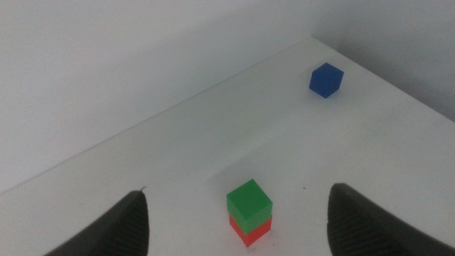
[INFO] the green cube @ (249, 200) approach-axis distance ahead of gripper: 30.6 cm
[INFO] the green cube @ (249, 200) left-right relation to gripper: right
